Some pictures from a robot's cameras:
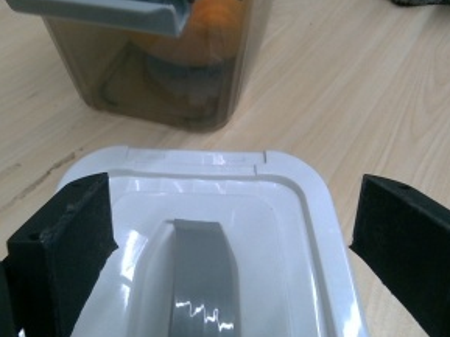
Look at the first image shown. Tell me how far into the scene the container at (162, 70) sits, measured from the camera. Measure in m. 0.212
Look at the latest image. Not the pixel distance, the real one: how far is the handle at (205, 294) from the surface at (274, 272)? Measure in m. 0.053
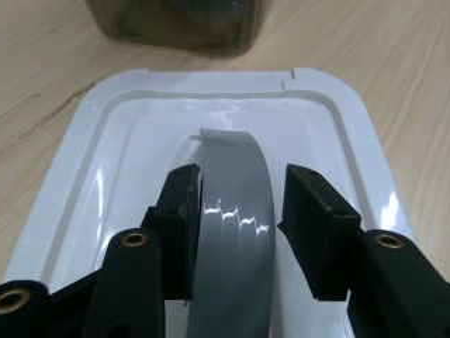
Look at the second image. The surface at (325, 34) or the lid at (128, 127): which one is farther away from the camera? surface at (325, 34)
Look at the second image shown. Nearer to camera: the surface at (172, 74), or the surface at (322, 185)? surface at (322, 185)
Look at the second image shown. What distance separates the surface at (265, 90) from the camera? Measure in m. 0.188
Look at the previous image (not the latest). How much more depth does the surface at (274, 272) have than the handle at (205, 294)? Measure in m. 0.040
